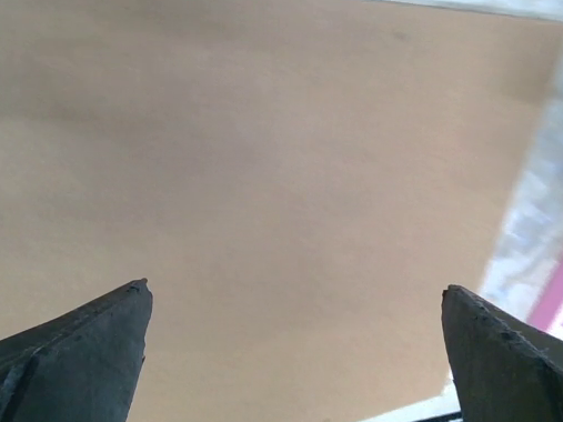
> How far do I shift left or right to line up with the plain brown backing board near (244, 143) in metres? Roughly is fine.
left: 0.03
> From the tips of the fingers, how far forward along the approach axis is the plain brown backing board in metres? Roughly is fine. Just the number.
0.10
